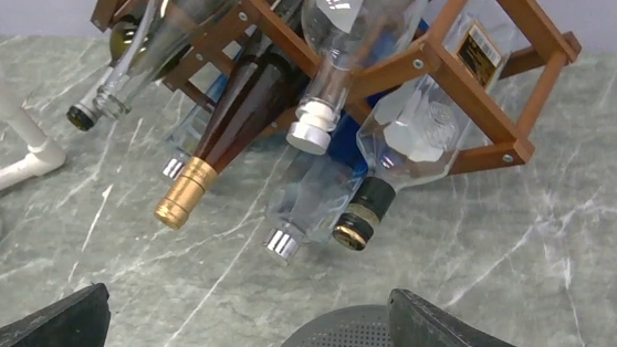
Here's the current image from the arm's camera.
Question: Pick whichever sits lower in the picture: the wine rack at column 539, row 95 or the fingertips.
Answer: the fingertips

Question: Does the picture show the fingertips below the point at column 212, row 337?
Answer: no

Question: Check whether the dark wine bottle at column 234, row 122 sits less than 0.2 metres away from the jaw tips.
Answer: no

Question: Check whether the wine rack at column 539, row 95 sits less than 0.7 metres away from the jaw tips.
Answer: yes

